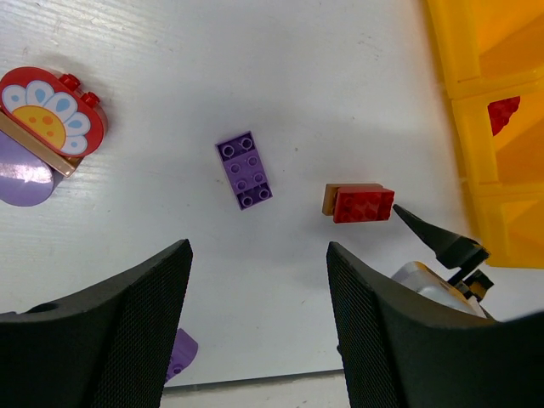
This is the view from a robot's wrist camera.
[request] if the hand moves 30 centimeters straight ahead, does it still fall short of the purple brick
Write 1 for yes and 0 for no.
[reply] 0
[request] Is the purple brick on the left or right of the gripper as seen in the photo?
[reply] From what I can see, left.
